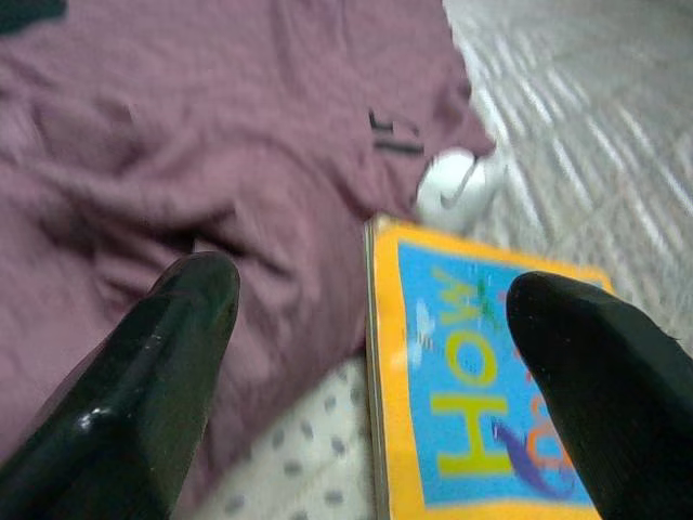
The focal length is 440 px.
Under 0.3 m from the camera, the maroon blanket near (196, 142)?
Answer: yes
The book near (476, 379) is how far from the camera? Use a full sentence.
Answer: The z-distance from the camera to the book near (476, 379) is 0.218 m.
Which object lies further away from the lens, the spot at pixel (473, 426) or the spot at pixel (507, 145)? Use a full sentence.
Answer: As for the spot at pixel (473, 426) and the spot at pixel (507, 145), the farther away is the spot at pixel (507, 145).
